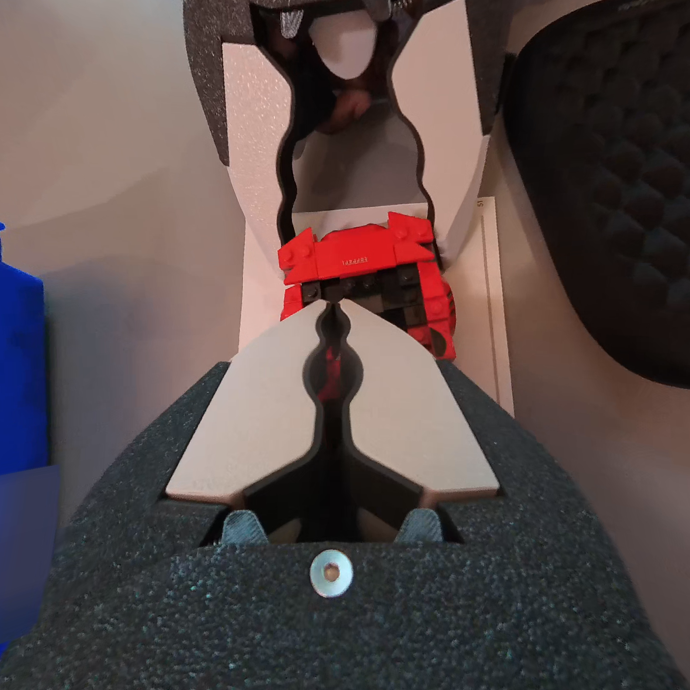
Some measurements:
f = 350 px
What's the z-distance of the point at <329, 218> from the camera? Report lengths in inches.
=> 7.1
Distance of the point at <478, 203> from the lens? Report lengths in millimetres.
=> 173
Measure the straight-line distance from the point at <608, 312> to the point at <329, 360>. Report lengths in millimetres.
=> 116
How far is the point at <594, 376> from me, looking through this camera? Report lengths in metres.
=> 0.155
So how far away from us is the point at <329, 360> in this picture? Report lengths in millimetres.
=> 146
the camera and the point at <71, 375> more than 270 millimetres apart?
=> No.
